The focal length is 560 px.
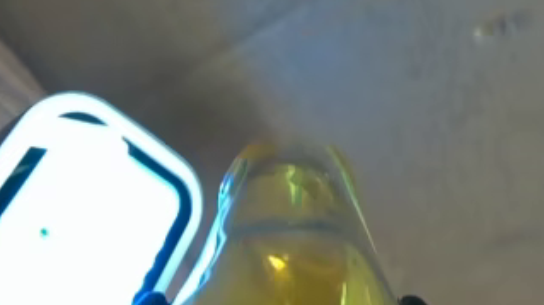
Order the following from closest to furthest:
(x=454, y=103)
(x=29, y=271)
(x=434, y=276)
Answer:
(x=29, y=271) < (x=454, y=103) < (x=434, y=276)

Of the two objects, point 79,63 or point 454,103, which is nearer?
point 454,103

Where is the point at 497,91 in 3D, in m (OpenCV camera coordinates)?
(0.090, -0.025, 0.216)

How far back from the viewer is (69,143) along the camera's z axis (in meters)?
0.213

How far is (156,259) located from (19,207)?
0.056m

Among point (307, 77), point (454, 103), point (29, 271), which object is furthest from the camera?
point (307, 77)

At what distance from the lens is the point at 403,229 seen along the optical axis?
0.895 feet

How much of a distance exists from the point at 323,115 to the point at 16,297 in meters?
0.142

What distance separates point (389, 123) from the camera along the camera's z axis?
24.3 centimetres

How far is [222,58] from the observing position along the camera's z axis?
0.853ft

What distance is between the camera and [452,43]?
21.2 centimetres

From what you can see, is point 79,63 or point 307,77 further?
point 79,63

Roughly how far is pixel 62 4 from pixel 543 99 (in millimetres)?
231

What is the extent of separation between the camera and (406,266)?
0.285m

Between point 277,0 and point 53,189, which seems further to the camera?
point 277,0

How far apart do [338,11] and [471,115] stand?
0.070 metres

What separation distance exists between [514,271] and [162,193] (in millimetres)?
166

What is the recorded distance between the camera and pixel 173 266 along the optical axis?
0.234 metres

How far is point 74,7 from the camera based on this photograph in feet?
0.921

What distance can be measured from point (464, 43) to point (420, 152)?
56 mm

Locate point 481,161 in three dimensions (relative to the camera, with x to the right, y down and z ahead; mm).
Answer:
(91, 4, 235)

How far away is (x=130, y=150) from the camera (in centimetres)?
22.7

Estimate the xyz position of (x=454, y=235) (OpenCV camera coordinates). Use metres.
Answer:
(0.087, 0.040, 0.262)
